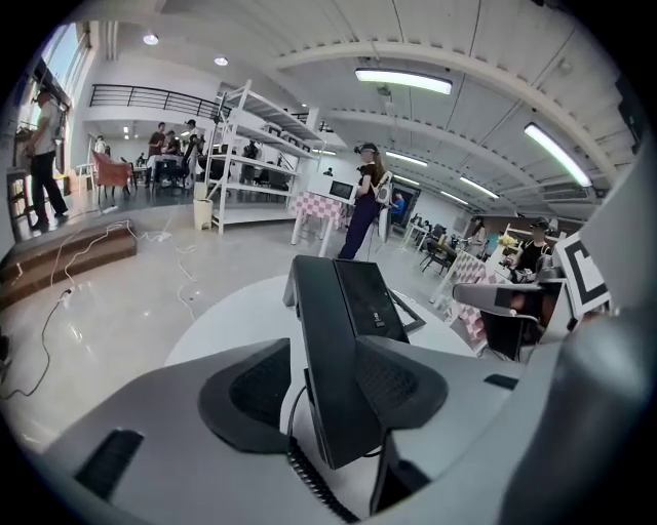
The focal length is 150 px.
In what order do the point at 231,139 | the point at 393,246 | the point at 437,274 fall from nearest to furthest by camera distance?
the point at 231,139
the point at 437,274
the point at 393,246

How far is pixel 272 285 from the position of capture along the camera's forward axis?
264 mm

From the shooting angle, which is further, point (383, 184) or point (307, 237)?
point (307, 237)

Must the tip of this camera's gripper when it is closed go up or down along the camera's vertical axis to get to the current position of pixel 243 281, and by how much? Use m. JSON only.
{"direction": "down", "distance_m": 0.097}

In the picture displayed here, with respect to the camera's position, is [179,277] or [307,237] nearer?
[179,277]

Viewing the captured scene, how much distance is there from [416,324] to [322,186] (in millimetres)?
1778

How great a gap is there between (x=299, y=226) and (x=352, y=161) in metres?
4.152

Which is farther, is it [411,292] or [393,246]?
[393,246]

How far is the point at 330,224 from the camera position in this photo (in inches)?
68.86

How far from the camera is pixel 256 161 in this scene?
5.759 ft

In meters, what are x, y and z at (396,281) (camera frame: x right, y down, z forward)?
(1.076, 0.261, 2.137)

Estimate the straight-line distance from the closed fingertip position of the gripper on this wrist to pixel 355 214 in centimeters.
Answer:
186.3

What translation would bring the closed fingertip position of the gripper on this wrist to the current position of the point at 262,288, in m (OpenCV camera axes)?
(-0.111, -0.011, 0.140)

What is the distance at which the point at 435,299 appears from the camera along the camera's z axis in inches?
69.29

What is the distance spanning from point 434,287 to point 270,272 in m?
2.648

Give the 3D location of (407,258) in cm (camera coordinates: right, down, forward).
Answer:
(198.7, -11.6, 341.4)

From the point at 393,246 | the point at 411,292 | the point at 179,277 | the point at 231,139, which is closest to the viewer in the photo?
the point at 179,277

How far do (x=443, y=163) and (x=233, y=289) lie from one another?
18.504 ft

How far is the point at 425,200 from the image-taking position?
462.4 cm

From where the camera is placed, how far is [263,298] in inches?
9.14

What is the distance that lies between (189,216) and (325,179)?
6.400ft

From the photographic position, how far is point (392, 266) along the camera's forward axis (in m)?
2.673

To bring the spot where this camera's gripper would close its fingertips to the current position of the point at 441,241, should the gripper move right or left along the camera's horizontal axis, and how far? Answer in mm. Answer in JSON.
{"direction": "right", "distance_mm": 2278}

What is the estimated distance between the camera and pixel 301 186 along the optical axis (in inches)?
128.21

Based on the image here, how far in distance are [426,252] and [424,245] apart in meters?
0.342

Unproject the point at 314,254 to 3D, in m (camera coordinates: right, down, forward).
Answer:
(-0.119, -0.123, 2.103)

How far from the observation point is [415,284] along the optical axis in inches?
88.06
